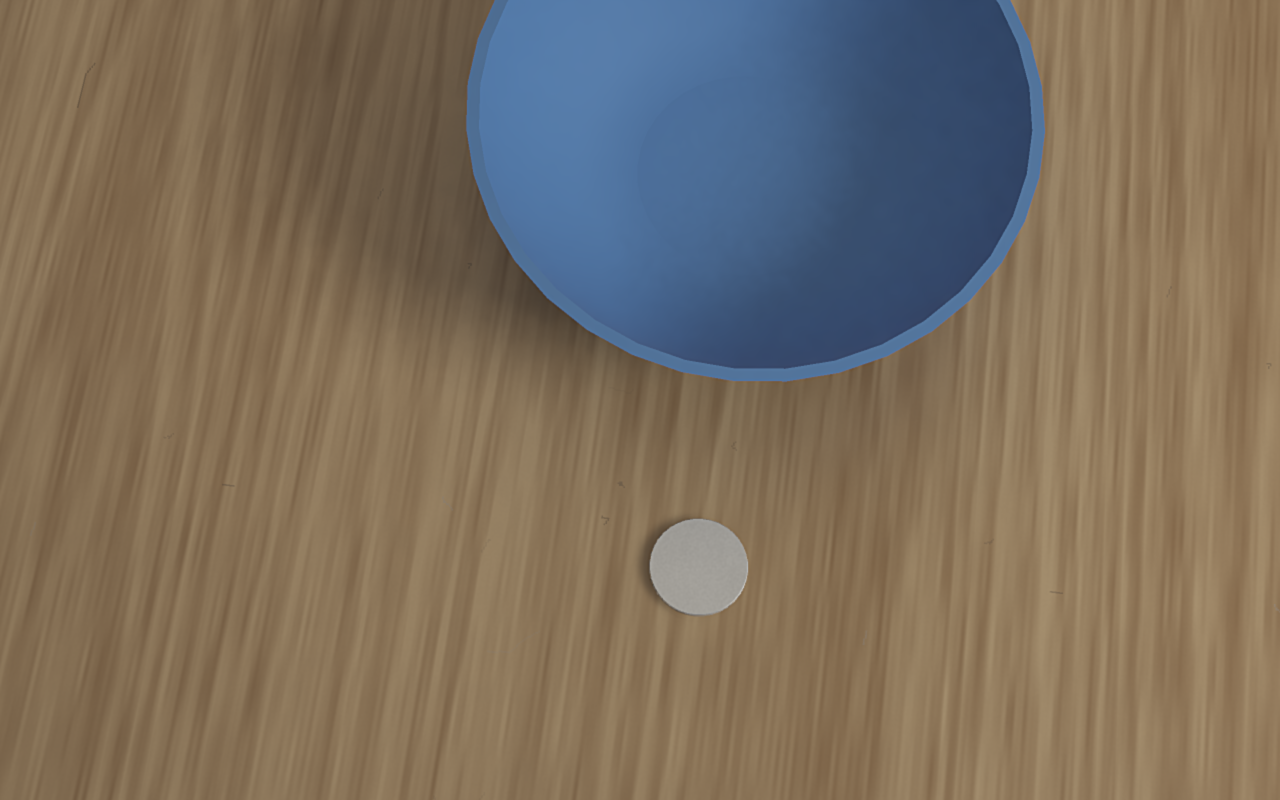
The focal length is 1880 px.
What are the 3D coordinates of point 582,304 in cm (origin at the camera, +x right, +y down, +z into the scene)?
(-1.3, -2.2, 44.1)

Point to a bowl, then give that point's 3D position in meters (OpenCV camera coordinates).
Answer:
[756, 169], at (0.030, -0.059, 0.483)

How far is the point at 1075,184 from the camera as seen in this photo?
1.597 ft

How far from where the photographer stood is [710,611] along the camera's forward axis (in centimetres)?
45.0

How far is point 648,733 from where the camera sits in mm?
443

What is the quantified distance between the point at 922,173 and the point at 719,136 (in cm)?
5.3

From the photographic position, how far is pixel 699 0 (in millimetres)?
488

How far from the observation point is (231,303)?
0.475 meters

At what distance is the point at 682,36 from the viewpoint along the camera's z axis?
0.490m

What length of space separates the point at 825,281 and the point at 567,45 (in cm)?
8.8

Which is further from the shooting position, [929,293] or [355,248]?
[355,248]

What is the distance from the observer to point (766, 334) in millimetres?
460

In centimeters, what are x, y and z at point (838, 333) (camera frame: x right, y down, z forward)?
(4.8, -1.6, 45.4)

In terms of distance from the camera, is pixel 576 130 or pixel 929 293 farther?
pixel 576 130

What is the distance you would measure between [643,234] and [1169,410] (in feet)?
0.455

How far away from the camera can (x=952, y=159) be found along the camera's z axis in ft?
1.544

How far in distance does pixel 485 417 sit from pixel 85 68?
0.144 metres

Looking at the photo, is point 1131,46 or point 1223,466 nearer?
point 1223,466
